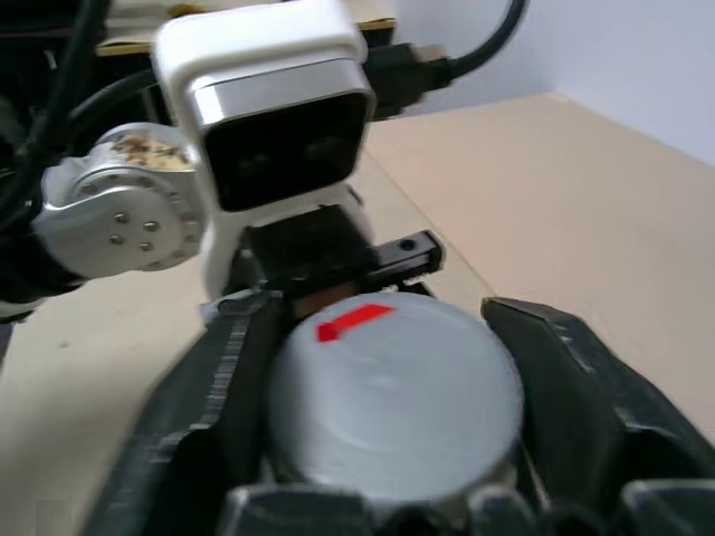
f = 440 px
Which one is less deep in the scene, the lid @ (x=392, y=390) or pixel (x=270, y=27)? The lid @ (x=392, y=390)
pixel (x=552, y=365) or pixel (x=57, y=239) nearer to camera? Pixel (x=552, y=365)
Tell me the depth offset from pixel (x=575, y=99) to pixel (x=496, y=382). -66.1 centimeters
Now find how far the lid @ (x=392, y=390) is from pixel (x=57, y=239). 16.7 centimeters
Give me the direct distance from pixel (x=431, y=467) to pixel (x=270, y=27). 9.5 centimeters
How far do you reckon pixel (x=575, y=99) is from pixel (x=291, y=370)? 82.2 centimeters
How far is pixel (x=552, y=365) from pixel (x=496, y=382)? 1.0 centimeters
